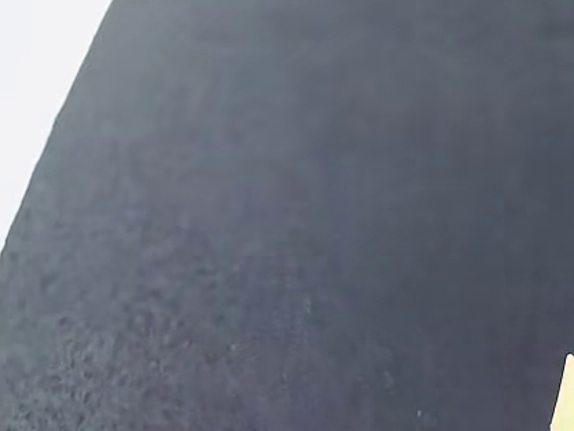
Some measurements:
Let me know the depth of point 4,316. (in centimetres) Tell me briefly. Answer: The range from the camera to point 4,316 is 37.3 cm.
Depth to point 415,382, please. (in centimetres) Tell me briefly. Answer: The distance from the camera to point 415,382 is 31.2 cm.
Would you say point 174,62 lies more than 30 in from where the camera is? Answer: no
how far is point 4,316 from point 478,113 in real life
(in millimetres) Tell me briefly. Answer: Measured in 3D, the distance from point 478,113 to point 4,316 is 289 mm.
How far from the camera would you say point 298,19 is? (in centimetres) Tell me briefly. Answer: Relative to the camera, point 298,19 sits at a depth of 53.5 cm.
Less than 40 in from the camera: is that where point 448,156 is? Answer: yes
